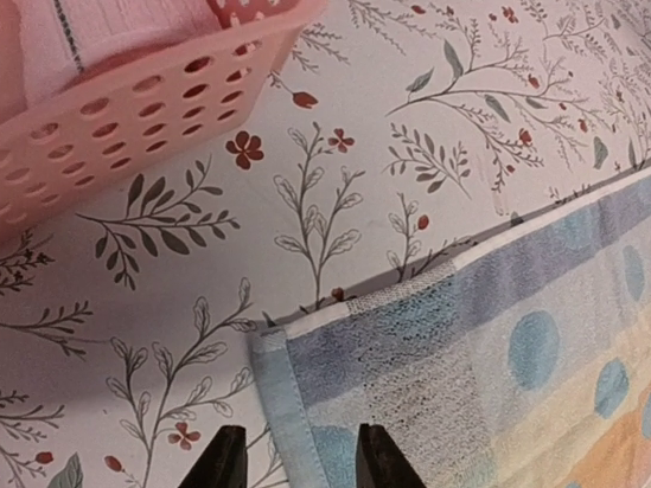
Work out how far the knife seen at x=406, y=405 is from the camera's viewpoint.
This image doesn't seem to have a knife in it.
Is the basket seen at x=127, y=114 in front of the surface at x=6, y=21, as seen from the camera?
yep
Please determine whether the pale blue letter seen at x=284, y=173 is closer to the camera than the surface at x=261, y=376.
I don't see any pale blue letter in this image.
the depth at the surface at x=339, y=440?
approx. 16 centimeters
